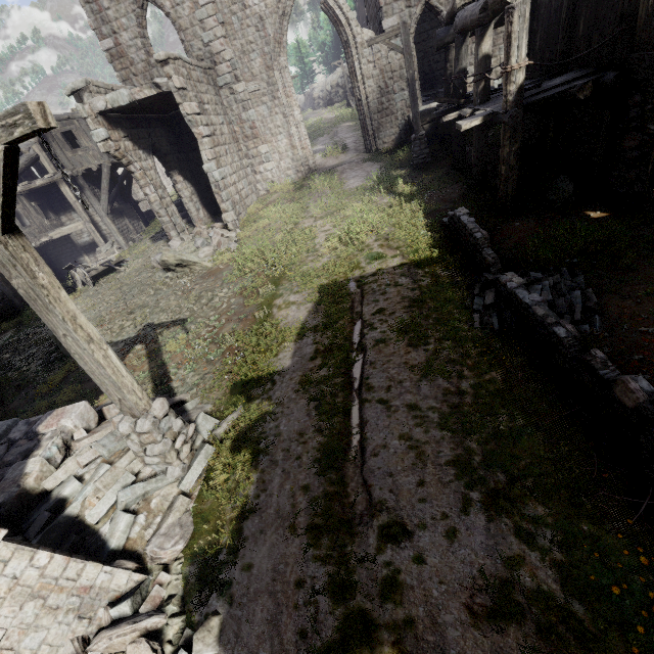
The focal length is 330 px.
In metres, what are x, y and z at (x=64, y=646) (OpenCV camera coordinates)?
(-2.71, 3.30, 3.38)

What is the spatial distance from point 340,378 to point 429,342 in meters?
1.65

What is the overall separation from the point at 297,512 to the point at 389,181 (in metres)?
12.9

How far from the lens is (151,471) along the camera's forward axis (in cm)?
495

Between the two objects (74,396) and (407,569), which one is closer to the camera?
(407,569)

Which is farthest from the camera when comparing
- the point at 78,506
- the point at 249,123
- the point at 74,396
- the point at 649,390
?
the point at 249,123

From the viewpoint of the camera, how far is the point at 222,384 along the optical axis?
6523 mm

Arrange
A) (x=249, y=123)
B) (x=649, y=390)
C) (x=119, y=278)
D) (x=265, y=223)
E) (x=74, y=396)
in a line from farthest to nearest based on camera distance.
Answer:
(x=249, y=123)
(x=119, y=278)
(x=265, y=223)
(x=74, y=396)
(x=649, y=390)

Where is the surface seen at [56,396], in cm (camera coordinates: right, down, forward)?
(-697, 181, 844)

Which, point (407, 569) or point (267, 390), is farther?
point (267, 390)

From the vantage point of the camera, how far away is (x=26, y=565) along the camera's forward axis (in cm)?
344

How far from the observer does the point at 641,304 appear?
5.10 m

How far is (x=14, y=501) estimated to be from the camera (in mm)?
4469

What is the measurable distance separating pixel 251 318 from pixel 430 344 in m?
4.72

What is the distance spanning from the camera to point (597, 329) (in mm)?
4934

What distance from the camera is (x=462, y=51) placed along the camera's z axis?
1016cm

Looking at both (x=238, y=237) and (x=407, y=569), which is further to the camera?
(x=238, y=237)

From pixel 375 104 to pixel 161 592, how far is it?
20054 millimetres

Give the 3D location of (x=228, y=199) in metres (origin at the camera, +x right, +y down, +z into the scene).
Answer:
(-4.31, -5.56, 14.28)

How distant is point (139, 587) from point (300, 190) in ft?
53.9

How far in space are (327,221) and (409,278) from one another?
566cm

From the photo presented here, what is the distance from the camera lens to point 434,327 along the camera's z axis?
592 centimetres

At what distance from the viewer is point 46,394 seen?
872 cm
